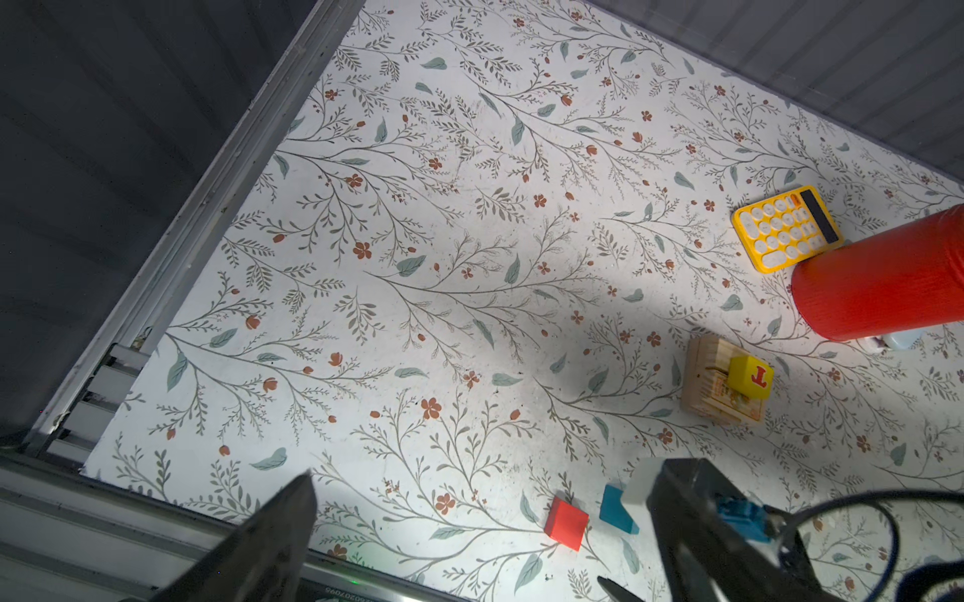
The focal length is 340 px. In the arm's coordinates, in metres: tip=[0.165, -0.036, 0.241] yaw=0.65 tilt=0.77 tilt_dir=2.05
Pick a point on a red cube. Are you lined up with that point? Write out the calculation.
Red cube: pixel (567, 521)
Where the gripper would land if lowered vertically: (436, 436)
Gap right in the image: about 0.118 m
Gap up in the image: about -0.068 m
Image right, in the arm's axes = (cos(yaw), sin(yaw)) = (cos(0.65), sin(0.65)) = (0.796, 0.605)
Image up, in the arm's axes = (-sin(yaw), cos(yaw)) = (-0.605, 0.796)
Move = gap right * image right + gap up * image up = 0.118 * (0.796, 0.605) + (-0.068) * (-0.605, 0.796) = (0.135, 0.017) m
Goal = tip + move = (0.165, -0.036) + (0.135, 0.017) = (0.300, -0.019) m
Length of the move = sqrt(0.135^2 + 0.017^2) = 0.136 m
Lined up (within 0.02 m)? 0.136 >= 0.02, so no
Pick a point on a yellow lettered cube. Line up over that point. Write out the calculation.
Yellow lettered cube: pixel (751, 374)
Where the gripper would land if lowered vertically: (436, 436)
Gap right in the image: about 0.291 m
Gap up in the image: about 0.050 m
Image right, in the arm's axes = (cos(yaw), sin(yaw)) = (cos(0.65), sin(0.65)) = (0.796, 0.605)
Image up, in the arm's axes = (-sin(yaw), cos(yaw)) = (-0.605, 0.796)
Move = gap right * image right + gap up * image up = 0.291 * (0.796, 0.605) + 0.050 * (-0.605, 0.796) = (0.201, 0.216) m
Goal = tip + move = (0.165, -0.036) + (0.201, 0.216) = (0.366, 0.180) m
Length of the move = sqrt(0.201^2 + 0.216^2) = 0.295 m
Lined up to begin with (within 0.02 m)? 0.295 >= 0.02, so no
